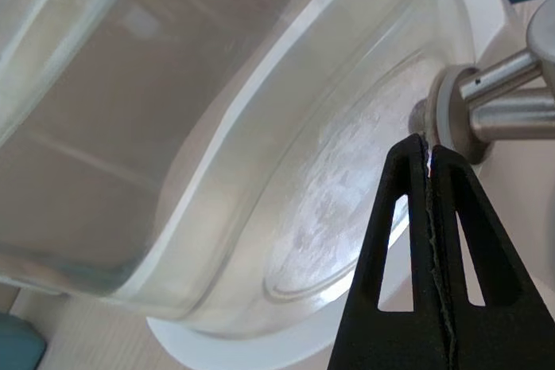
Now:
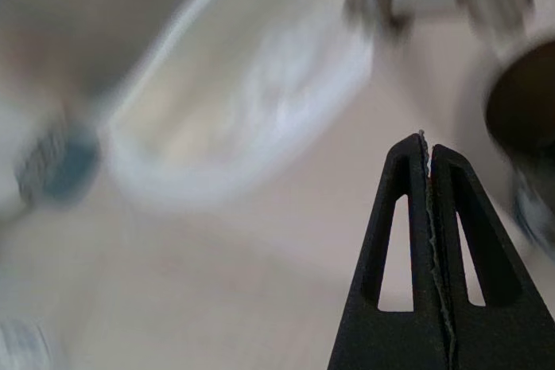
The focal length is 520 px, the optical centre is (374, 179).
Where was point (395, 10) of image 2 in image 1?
[477, 129]
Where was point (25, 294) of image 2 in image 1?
out of view
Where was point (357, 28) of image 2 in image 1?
hidden
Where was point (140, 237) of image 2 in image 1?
hidden
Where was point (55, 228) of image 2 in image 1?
[105, 306]
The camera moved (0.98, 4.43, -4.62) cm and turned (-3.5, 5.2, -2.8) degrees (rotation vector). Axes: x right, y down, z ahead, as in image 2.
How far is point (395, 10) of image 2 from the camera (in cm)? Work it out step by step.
Match in image 1: (477, 129)
Lens distortion: small
With the camera's turn undone = (477, 129) rotated by (3.5, -5.2, 2.8) degrees = (432, 102)
Shift in y = 102 - 10 = 92 px
Pixels from centre = 102 - 179 = -77 px
Depth = (focal length · move down - pixels from centre · move ahead) / shift = (520 · 4.43 - (-77) · (-4.62)) / 92 = (2303.6 - 355.74) / 92 = 1947.86 / 92 = 21.2 cm
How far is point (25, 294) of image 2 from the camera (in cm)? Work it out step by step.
Match in image 1: out of view, so can't triangulate
Depth ≈ 72.6 cm
